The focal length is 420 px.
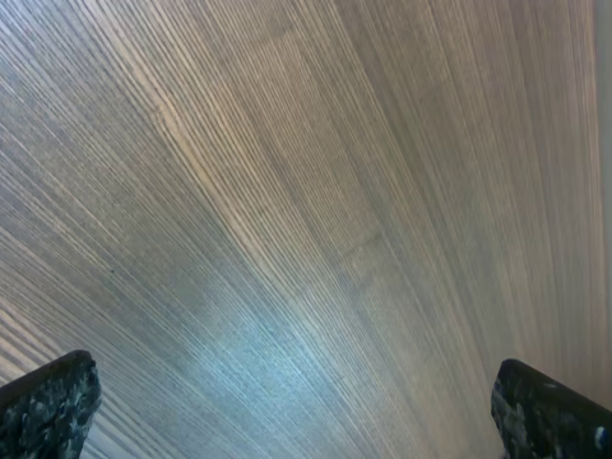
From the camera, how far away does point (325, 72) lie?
26.8 cm

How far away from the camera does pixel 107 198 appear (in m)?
0.226

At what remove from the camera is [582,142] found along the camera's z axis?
432 millimetres

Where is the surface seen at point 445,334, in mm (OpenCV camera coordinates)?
(141, 107, 419)

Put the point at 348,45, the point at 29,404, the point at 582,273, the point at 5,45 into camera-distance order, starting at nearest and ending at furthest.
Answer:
the point at 29,404 → the point at 5,45 → the point at 348,45 → the point at 582,273

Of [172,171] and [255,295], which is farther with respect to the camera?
[255,295]

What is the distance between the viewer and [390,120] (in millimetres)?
305

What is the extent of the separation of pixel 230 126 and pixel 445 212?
0.686 ft

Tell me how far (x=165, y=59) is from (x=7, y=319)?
0.165 meters

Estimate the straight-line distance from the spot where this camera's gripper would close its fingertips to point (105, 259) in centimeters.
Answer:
18.1

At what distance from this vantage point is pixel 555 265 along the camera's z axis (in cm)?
48.2

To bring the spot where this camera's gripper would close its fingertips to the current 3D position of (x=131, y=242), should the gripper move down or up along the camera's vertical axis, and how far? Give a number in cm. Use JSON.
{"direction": "up", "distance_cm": 2.6}

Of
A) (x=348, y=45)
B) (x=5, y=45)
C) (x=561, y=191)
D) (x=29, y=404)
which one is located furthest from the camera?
(x=561, y=191)

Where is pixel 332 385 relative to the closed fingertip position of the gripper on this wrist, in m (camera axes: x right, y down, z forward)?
(0.025, 0.103, 0.266)

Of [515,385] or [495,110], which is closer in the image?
[515,385]

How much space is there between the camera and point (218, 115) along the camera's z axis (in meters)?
0.243

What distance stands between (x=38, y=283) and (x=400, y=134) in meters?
0.256

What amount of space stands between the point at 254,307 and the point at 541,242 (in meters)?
0.336

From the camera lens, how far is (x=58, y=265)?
0.735 feet

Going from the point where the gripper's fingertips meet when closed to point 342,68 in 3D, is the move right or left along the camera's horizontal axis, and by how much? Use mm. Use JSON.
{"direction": "right", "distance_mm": 26}

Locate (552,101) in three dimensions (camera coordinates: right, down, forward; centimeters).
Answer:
(23.2, -12.1, 38.9)

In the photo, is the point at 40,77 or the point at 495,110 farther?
the point at 495,110

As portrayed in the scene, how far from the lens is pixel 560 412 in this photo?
7.3 cm

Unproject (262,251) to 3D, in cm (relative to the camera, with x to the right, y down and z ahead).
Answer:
(-3.0, 1.5, 28.5)

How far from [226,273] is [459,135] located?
0.220 metres

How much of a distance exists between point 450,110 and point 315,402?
269 mm

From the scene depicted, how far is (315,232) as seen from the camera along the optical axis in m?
0.303
